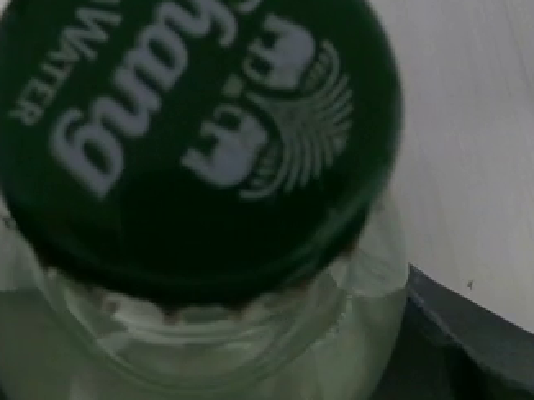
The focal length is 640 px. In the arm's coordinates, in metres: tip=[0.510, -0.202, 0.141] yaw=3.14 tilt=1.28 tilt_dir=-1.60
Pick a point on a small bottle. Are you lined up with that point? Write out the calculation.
Small bottle: at (189, 263)
Where the gripper would land if lowered vertically: (199, 236)
Offset right in the picture ≈ -0.004 m
Offset up in the picture ≈ -0.025 m
Picture right, in the arm's axes = (cos(yaw), sin(yaw)) = (cos(3.14), sin(3.14)) = (-1.000, 0.002)
Picture up, in the arm's axes = (-sin(yaw), cos(yaw)) = (-0.002, -1.000)
Move = offset right × picture right + offset up × picture up = -0.004 × (-1.000, 0.002) + (-0.025) × (-0.002, -1.000) = (0.004, 0.025) m
New position = tip + move = (0.510, -0.202) + (0.004, 0.025) = (0.514, -0.177) m
Distance to move = √(0.004² + 0.025²) = 0.025 m
Lined up (within 0.02 m)? 0.025 ≥ 0.02, so no
